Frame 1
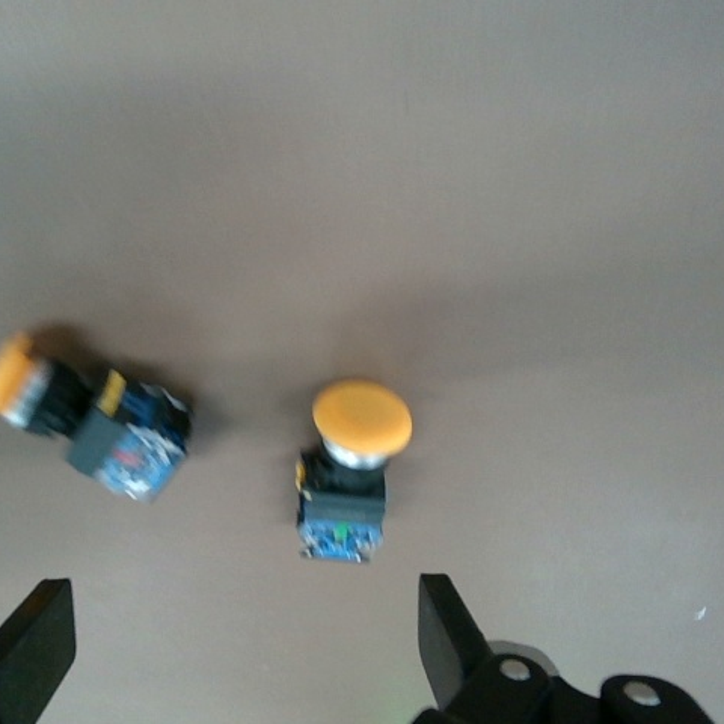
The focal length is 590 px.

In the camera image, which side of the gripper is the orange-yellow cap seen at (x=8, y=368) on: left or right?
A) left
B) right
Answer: A) left
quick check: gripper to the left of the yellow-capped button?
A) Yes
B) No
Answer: A) Yes
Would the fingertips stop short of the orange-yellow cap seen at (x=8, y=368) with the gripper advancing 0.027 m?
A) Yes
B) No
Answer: A) Yes
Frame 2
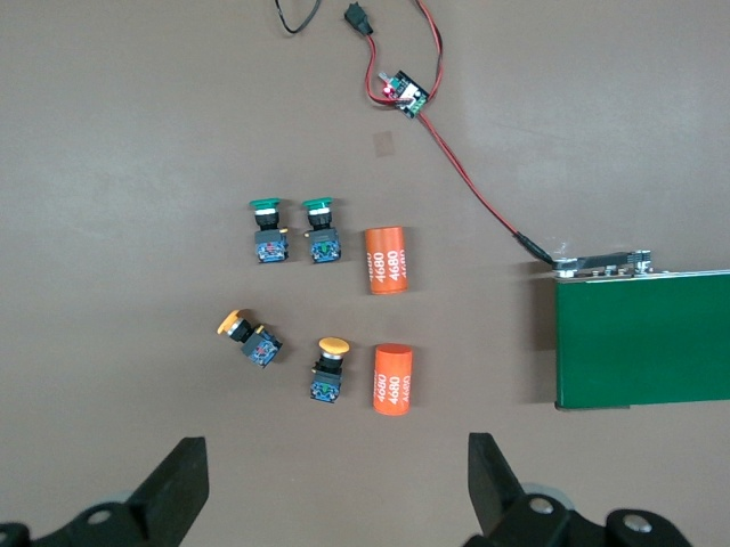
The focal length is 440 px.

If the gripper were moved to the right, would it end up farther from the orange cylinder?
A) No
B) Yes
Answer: A) No
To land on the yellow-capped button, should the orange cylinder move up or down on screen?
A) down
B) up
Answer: A) down
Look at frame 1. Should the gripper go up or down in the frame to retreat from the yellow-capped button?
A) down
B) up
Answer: A) down
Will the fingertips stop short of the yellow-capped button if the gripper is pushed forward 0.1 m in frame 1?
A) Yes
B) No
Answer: B) No
